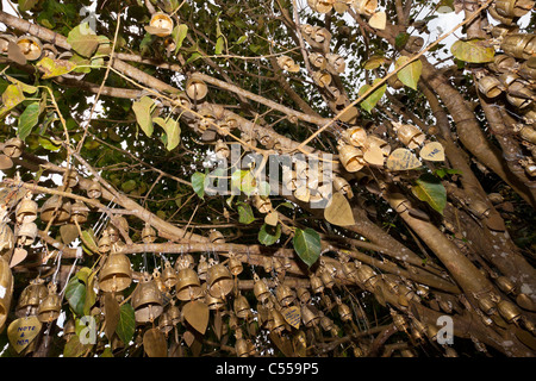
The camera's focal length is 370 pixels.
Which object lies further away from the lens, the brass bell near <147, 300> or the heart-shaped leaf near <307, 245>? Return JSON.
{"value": "heart-shaped leaf"}
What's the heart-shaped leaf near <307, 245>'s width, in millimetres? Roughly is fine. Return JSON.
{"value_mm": 52}
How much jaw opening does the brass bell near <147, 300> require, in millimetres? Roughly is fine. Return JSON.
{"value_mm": 51}
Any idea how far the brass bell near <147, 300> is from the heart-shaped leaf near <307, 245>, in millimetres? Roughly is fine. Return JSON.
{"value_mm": 309}
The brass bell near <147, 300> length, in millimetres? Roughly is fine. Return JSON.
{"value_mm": 82}
